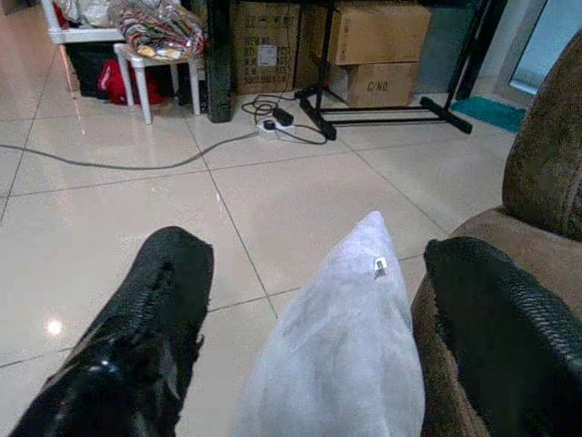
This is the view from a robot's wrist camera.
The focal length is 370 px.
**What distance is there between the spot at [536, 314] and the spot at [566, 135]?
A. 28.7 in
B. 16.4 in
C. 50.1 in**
B. 16.4 in

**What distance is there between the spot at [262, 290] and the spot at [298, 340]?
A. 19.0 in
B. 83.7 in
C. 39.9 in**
A. 19.0 in

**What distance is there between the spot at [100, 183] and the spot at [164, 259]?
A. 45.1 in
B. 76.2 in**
A. 45.1 in

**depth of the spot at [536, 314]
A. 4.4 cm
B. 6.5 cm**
B. 6.5 cm

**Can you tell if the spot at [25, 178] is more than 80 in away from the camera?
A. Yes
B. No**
B. No

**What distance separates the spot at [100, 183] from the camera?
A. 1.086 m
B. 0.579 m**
A. 1.086 m

